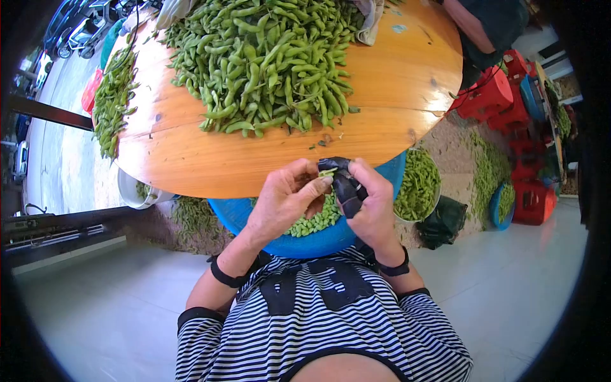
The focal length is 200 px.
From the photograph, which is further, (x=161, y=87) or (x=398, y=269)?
(x=161, y=87)

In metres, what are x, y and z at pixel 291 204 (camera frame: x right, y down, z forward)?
(-0.004, 0.028, 0.229)

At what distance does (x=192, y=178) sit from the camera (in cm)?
30.2

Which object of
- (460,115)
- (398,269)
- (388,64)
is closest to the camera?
(398,269)

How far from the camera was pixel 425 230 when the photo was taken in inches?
40.78

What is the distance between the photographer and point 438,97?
292 mm

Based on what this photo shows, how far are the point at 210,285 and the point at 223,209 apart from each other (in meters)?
0.160

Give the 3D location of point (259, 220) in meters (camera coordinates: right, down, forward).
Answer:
(-0.044, 0.049, 0.231)

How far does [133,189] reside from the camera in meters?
0.827

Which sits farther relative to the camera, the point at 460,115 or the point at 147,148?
the point at 460,115

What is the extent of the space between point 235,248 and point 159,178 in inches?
8.08

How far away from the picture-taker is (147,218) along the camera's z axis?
106.7 cm

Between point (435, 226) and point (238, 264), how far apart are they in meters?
1.268

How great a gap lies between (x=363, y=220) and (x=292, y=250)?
0.215 metres

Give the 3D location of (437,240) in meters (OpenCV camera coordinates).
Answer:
(0.962, 0.412, 1.019)

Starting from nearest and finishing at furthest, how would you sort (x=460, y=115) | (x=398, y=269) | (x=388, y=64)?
1. (x=398, y=269)
2. (x=388, y=64)
3. (x=460, y=115)

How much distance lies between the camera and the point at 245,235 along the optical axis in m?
0.238

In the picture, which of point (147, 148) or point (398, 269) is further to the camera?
point (147, 148)

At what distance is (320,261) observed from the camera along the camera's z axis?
0.353m

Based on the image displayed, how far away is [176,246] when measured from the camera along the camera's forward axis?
3.415ft

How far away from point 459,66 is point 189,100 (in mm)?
632

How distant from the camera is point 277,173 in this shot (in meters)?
0.241

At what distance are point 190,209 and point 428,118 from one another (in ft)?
3.959
